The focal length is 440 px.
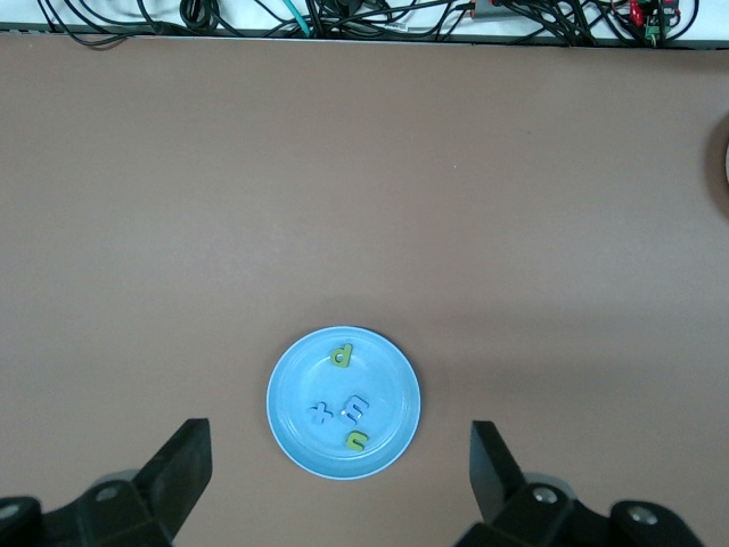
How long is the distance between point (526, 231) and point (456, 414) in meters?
0.264

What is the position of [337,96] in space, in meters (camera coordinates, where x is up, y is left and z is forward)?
(0.249, 0.042, 0.603)

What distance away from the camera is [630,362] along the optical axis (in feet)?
1.946

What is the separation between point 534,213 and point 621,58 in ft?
0.806

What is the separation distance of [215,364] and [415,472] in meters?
0.307

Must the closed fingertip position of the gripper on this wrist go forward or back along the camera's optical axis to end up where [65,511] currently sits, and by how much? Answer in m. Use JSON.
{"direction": "back", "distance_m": 0.059}

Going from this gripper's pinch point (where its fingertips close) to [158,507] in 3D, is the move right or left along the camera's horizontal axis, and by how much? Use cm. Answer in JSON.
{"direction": "left", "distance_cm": 4.4}

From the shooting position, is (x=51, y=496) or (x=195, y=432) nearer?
(x=195, y=432)

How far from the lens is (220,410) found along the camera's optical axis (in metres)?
0.597

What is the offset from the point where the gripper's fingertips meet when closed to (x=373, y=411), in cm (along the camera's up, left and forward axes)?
(-11.7, -1.7, 42.6)

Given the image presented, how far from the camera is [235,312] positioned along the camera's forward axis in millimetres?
599

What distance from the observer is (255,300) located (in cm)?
59.9

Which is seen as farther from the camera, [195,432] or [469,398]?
[469,398]

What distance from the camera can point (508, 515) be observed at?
0.097m

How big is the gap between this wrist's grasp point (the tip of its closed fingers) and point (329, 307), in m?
0.436

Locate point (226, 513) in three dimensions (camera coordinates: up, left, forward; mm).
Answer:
(-320, 193, 595)

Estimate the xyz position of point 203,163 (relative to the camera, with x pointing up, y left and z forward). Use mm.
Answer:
(157, 226, 603)

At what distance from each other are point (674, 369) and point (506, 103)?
42.8 centimetres

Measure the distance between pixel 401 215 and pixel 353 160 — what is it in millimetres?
100

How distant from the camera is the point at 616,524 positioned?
95 millimetres

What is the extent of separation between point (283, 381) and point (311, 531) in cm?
21.1

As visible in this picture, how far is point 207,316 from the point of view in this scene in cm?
59.9

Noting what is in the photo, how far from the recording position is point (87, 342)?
600 millimetres

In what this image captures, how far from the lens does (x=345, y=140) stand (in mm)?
601
